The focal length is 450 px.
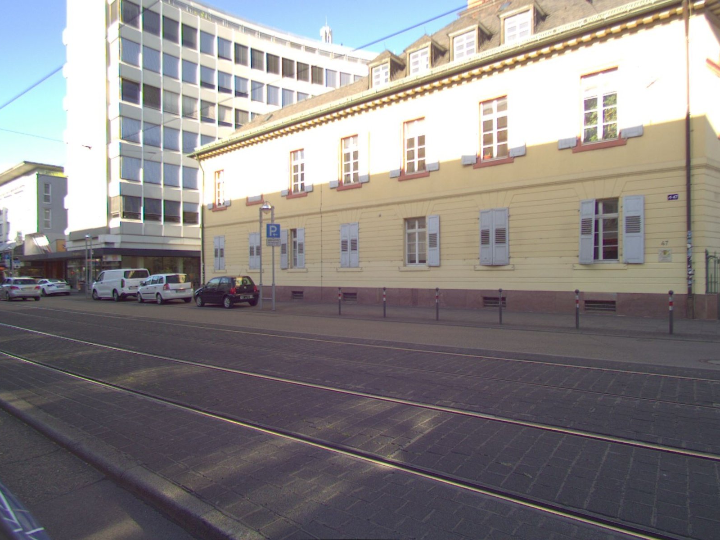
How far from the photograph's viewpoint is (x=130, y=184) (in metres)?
37.6

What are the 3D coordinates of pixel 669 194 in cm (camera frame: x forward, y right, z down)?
(1330, 912, -216)

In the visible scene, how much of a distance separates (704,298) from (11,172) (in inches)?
2740

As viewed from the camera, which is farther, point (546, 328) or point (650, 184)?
point (650, 184)

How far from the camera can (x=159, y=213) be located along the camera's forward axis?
39602mm

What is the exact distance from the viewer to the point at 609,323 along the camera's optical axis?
1261 centimetres

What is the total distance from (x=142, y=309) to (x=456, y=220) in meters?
15.6

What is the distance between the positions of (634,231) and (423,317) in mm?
6935

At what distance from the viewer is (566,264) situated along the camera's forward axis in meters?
15.1

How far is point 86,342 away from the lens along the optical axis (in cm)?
985

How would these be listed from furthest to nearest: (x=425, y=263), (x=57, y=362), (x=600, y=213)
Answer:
(x=425, y=263) > (x=600, y=213) > (x=57, y=362)

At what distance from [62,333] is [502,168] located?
48.1ft

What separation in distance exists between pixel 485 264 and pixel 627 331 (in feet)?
20.5

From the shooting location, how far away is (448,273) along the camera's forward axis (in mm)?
17770

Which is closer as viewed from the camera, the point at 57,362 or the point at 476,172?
the point at 57,362

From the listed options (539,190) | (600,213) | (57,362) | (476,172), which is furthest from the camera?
(476,172)

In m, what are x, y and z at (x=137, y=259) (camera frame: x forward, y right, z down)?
(38.58, -19.22, -0.87)

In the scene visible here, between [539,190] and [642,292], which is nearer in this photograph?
[642,292]

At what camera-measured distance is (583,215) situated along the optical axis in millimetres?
14648

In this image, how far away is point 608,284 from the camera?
46.9 ft

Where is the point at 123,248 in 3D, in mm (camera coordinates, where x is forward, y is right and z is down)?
(37332, -19777, -1744)

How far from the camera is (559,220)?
1522 centimetres

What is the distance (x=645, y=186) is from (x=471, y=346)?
8.82 meters
